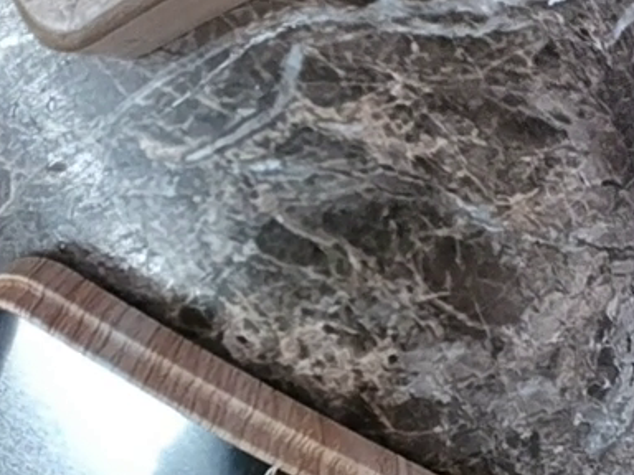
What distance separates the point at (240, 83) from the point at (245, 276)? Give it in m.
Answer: 0.032 meters
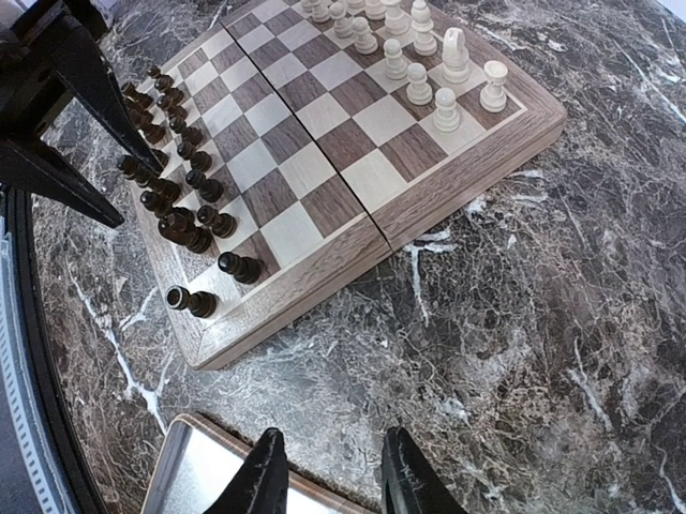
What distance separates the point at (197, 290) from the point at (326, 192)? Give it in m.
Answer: 0.097 meters
